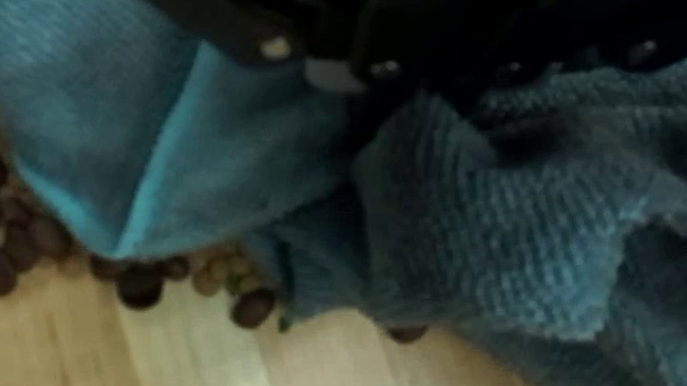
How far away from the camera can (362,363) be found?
0.712ft

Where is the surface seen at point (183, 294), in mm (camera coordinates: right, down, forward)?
(-44, 28, 206)

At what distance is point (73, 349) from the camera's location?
20.0 centimetres

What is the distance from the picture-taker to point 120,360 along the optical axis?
0.20 meters

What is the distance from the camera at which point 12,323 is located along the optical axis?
0.648 feet

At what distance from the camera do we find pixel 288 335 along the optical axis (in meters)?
0.21

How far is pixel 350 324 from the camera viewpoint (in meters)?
0.22

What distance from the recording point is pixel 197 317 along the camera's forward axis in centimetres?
20.7

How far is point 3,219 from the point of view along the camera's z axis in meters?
0.20

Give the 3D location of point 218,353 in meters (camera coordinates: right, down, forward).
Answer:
(-0.034, 0.044, 0.208)

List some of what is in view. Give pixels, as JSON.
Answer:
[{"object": "cloth", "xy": [510, 220]}]

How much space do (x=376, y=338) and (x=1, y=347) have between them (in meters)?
0.10
